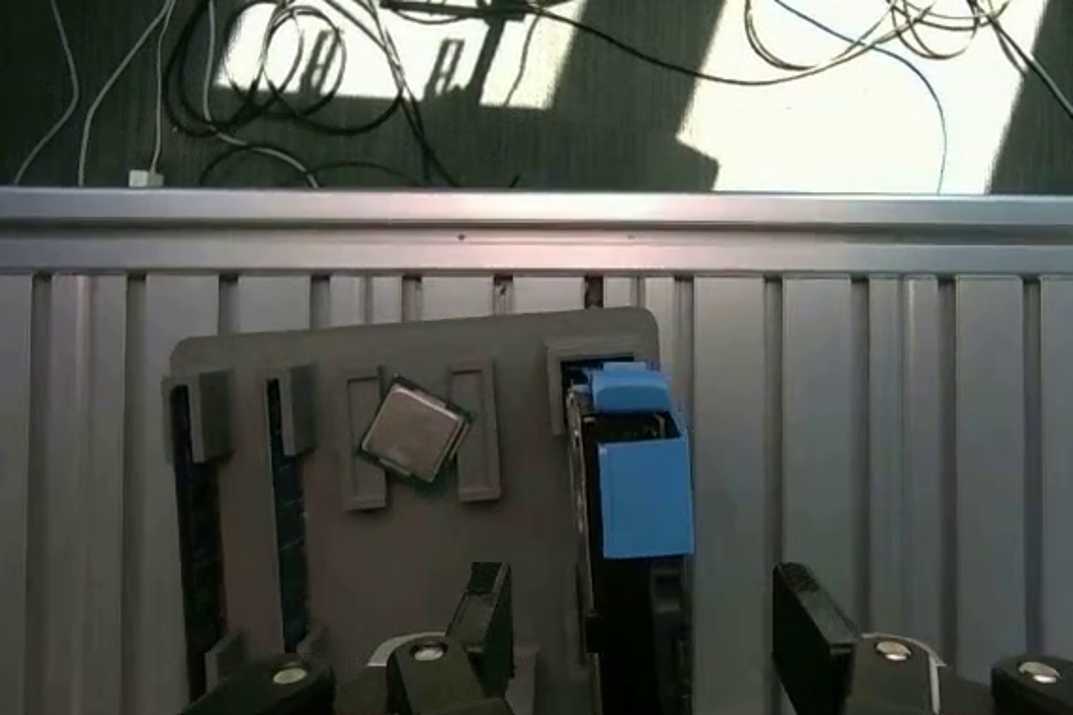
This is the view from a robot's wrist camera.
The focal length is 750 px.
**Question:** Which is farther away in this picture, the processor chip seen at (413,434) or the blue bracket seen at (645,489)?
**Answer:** The processor chip.

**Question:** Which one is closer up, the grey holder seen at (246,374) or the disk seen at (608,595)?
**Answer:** The disk.

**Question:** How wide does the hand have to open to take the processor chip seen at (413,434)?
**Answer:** 0.036 m.

